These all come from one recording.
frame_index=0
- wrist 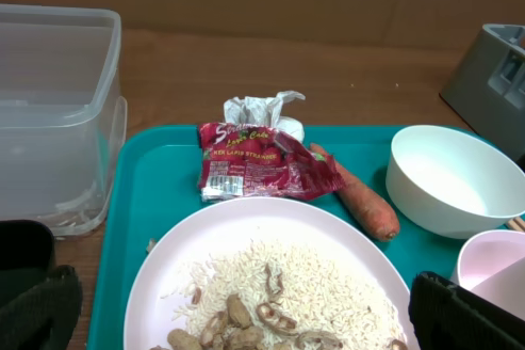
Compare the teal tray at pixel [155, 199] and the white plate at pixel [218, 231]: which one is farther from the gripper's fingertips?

teal tray

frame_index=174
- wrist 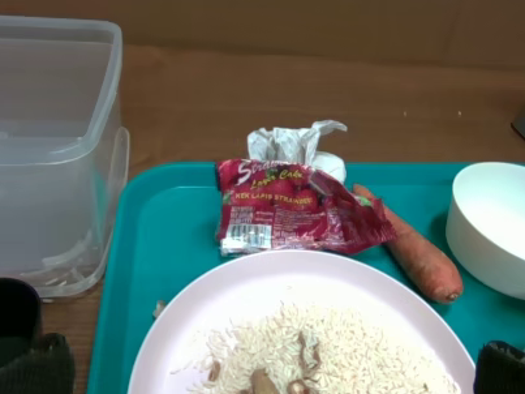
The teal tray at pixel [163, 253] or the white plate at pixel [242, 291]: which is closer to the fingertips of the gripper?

white plate

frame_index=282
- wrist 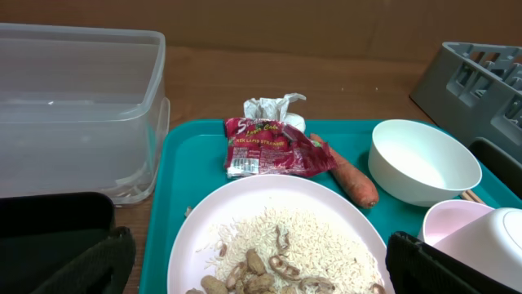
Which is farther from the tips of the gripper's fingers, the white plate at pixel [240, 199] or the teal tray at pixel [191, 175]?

teal tray

